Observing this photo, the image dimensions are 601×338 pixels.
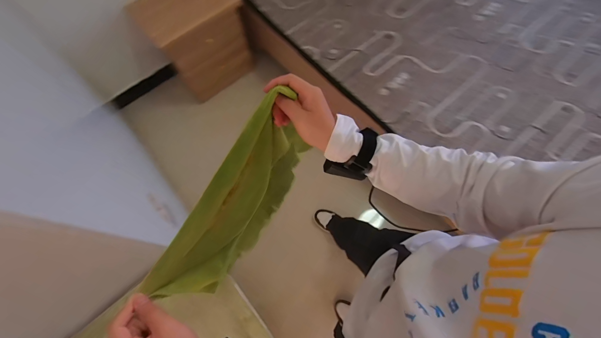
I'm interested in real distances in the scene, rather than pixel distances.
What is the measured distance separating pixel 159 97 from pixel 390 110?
140.2cm

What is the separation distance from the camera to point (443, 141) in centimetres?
110.3

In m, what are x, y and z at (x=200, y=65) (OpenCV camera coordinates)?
(-0.520, -0.537, 1.469)

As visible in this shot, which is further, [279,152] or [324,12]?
[324,12]

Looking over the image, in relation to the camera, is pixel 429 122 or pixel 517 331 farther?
pixel 429 122

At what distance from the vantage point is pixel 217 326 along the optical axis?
2.655ft

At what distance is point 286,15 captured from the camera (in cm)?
139.1

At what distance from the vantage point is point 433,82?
1.208m

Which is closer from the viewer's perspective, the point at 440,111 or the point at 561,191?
the point at 561,191

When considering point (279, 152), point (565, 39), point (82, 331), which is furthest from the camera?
point (565, 39)

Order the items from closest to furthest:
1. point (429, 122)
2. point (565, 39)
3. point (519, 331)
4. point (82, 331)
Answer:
point (519, 331)
point (82, 331)
point (429, 122)
point (565, 39)

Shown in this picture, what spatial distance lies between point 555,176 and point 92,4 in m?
2.611

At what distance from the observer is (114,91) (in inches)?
65.75

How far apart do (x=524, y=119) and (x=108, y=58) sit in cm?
207.2

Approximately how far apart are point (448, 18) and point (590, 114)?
2.295ft

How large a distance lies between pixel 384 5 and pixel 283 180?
121.9cm

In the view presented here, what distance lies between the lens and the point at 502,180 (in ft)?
1.138

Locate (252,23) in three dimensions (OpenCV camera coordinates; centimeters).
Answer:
(-23.6, -72.1, 139.8)

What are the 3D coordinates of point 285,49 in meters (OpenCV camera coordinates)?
(-0.074, -0.581, 1.373)

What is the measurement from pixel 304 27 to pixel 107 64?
1.150 metres

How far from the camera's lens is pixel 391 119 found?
1.147 metres

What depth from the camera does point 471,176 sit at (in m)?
0.382

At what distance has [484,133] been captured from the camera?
43.54 inches
